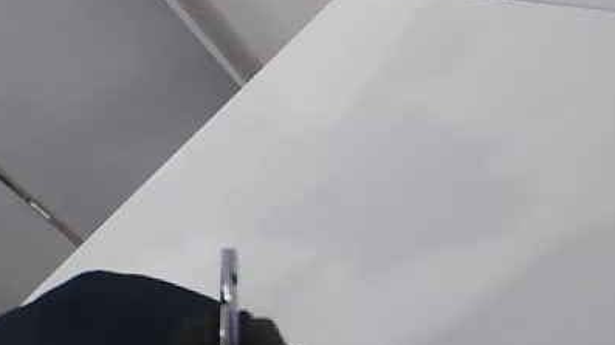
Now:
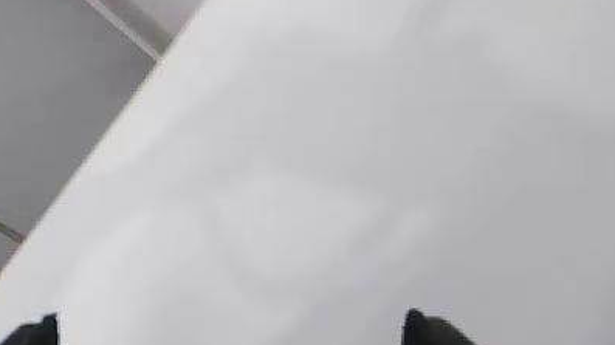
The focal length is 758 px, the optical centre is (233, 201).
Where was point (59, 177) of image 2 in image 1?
[126, 187]
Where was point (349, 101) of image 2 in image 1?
[468, 136]
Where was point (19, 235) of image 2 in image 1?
[77, 236]
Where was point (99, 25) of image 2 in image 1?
[189, 42]
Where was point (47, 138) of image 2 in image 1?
[120, 147]
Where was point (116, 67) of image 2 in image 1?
[200, 86]
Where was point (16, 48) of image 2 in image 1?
[104, 53]
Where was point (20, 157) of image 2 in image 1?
[92, 162]
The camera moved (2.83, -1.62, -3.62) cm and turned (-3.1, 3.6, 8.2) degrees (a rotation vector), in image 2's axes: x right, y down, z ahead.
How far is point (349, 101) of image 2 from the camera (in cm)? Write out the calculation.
Match in image 1: (468, 136)
Lens distortion: small
Corrected for the turn = (468, 136) rotated by (3.1, -3.6, -8.2) degrees = (404, 67)
Disparity in x = 404 - 349 = 55 px
Pixels from centre = 404 - 233 = 171 px
Depth = (focal length · move right - pixels from centre · move ahead) / disparity = (758 · 2.83 - 171 · (-3.62)) / 55 = (2145.14 - (-619.02)) / 55 = 2764.16 / 55 = 50.3 cm
